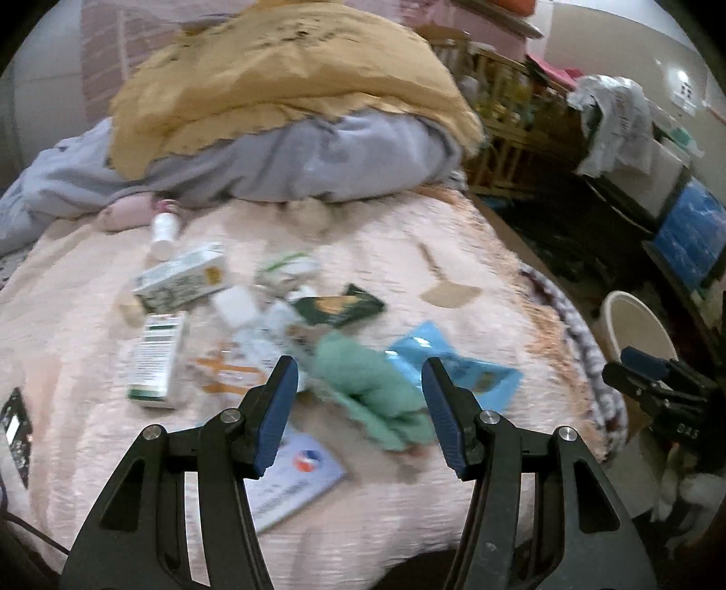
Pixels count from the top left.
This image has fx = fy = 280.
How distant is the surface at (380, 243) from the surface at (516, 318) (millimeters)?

Around 195 mm.

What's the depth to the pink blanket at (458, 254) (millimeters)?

Around 349 mm.

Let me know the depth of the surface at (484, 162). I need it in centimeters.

Around 98 cm.

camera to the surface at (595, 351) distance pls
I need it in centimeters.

Around 24 cm.

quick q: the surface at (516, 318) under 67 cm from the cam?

Yes.

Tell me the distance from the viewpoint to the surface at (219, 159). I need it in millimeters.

Around 346 mm.

